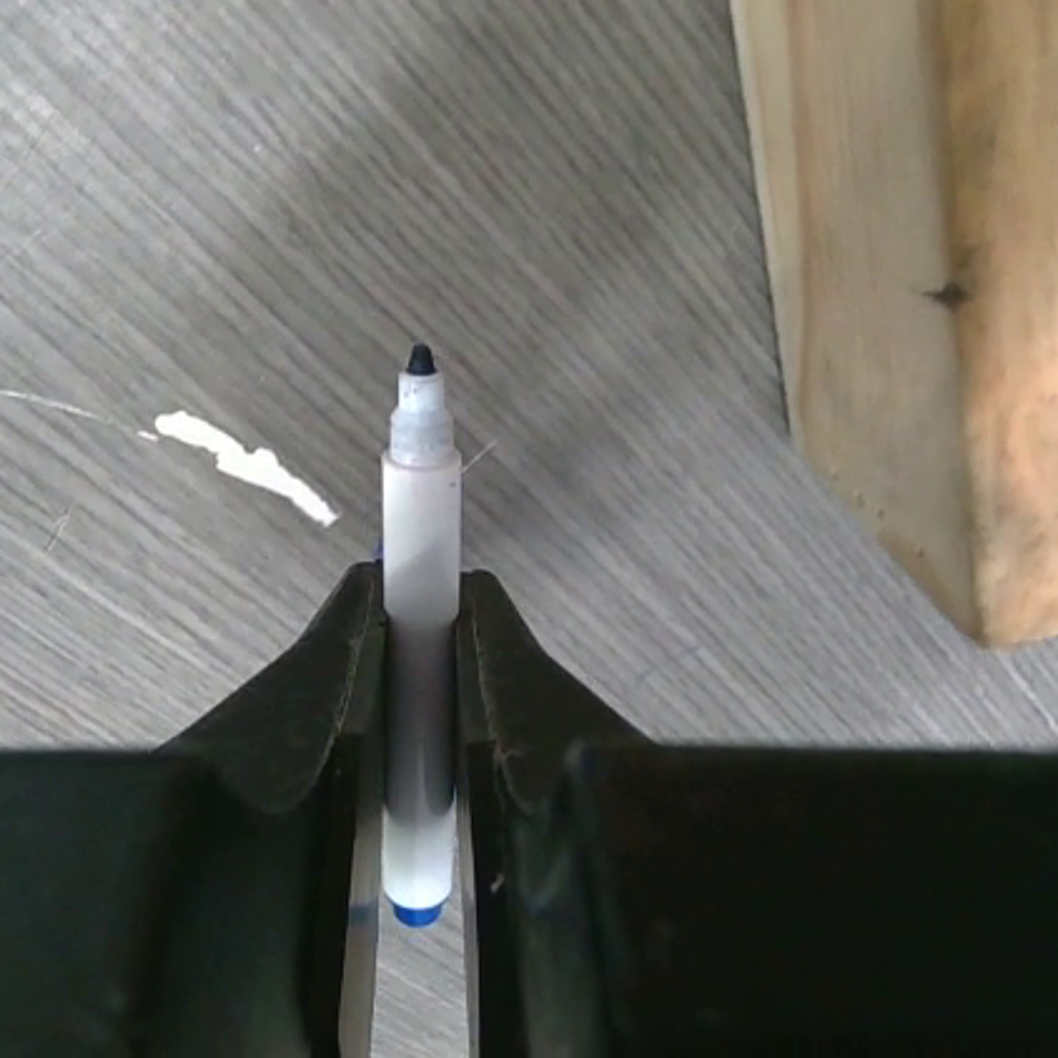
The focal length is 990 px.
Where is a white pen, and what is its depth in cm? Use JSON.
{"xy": [424, 457], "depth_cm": 12.0}
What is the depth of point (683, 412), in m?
0.155
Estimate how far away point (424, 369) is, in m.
0.120
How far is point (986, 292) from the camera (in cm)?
9.1
